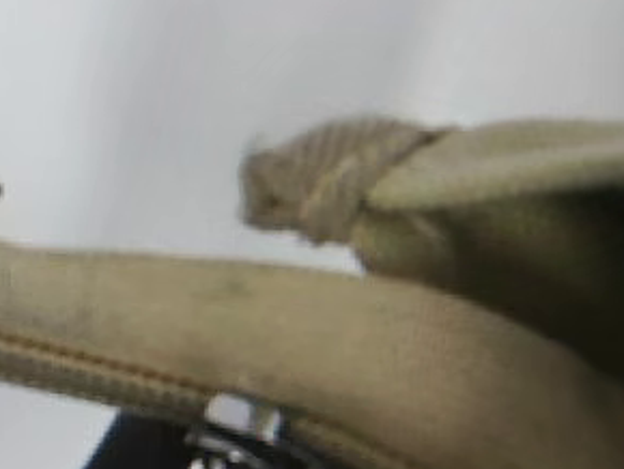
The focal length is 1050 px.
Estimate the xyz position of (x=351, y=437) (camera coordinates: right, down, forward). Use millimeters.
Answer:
(3, 18, 92)

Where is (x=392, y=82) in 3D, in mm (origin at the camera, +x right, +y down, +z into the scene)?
(21, -40, 282)

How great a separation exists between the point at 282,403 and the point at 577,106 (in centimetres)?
18.8

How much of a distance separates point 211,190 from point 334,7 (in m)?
0.065

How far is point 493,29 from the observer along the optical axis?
269 millimetres

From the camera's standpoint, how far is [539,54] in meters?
0.265

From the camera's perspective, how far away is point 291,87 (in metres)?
0.295

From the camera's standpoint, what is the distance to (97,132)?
32.5cm

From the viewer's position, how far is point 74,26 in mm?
324

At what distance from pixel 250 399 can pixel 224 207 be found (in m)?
0.218

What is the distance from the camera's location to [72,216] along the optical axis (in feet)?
1.094

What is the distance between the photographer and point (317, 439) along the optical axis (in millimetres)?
91

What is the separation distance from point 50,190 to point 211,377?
0.255m

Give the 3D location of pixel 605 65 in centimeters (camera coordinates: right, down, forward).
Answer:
(7.0, -4.0, 25.8)

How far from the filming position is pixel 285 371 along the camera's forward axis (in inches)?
3.68

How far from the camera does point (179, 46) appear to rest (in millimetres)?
309
